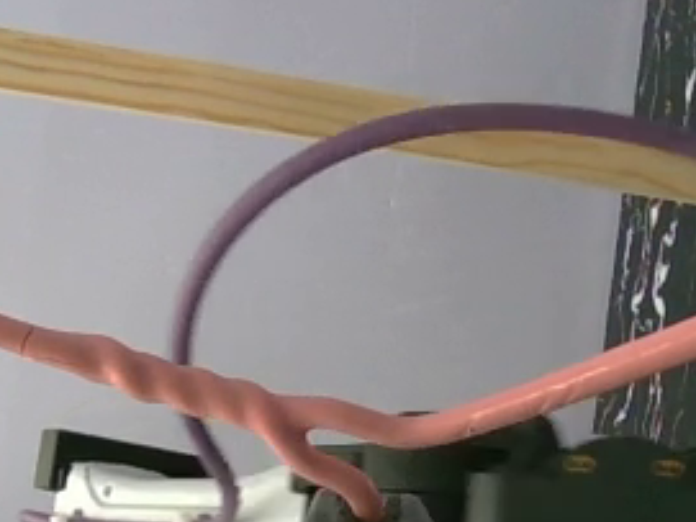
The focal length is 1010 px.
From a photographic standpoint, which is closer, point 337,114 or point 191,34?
point 337,114

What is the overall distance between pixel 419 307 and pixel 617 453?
0.690 metres

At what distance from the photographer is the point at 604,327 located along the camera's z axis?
96.1 cm

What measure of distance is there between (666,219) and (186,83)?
0.548 metres

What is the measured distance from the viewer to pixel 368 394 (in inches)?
36.53

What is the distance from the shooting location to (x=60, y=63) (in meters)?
0.419

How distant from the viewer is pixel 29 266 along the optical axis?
900 mm

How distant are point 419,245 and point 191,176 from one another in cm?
21.8

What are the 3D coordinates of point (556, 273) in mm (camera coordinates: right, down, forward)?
(199, 13, 958)

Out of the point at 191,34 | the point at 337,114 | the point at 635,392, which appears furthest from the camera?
the point at 191,34

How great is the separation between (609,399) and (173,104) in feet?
1.977

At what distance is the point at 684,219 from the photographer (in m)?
0.823

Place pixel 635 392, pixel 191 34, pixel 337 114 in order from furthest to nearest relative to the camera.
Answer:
pixel 191 34
pixel 635 392
pixel 337 114

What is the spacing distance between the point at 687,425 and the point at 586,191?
29.0cm

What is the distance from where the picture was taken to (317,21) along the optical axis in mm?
955

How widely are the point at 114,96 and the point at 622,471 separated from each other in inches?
10.52

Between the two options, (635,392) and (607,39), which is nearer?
(635,392)

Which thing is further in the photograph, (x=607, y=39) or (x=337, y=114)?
(x=607, y=39)

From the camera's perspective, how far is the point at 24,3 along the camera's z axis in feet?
3.023

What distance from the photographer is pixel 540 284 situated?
956 millimetres

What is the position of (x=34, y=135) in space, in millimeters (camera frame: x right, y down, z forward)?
(-275, -108, 911)

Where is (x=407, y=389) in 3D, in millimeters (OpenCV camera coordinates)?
(56, 121, 933)

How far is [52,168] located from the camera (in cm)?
91.1
